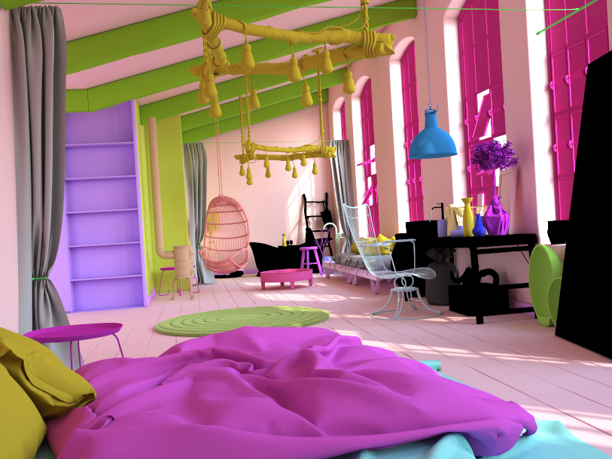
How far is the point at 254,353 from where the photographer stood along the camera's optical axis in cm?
330

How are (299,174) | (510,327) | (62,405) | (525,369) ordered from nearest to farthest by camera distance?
1. (62,405)
2. (525,369)
3. (510,327)
4. (299,174)

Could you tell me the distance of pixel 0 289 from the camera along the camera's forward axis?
425cm

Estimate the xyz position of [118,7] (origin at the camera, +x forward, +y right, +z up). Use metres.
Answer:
(6.13, -1.72, 2.03)

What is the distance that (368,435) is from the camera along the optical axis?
7.32 ft

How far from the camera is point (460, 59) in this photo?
8432mm

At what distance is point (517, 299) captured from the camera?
6.88 metres

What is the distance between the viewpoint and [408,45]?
10.3 metres

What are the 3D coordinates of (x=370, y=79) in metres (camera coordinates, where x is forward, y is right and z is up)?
(12.50, 1.21, 2.81)

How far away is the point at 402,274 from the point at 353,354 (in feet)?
13.7

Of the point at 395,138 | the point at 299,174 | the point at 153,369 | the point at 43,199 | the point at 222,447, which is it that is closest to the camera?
the point at 222,447

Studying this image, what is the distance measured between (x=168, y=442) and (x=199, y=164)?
11.3 meters

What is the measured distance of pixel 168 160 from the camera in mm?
11658

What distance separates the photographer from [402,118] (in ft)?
35.2

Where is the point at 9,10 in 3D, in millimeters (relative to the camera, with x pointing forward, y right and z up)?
(4938, -2186, 1617)

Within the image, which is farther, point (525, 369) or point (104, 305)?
point (104, 305)

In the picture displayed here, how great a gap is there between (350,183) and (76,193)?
19.2 ft

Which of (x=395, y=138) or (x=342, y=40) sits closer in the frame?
(x=342, y=40)

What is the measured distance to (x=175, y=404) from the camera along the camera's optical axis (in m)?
2.58

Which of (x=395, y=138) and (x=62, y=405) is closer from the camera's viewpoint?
(x=62, y=405)

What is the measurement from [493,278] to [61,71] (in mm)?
4670

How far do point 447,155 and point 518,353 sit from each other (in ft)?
10.2

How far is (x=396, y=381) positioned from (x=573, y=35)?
462cm
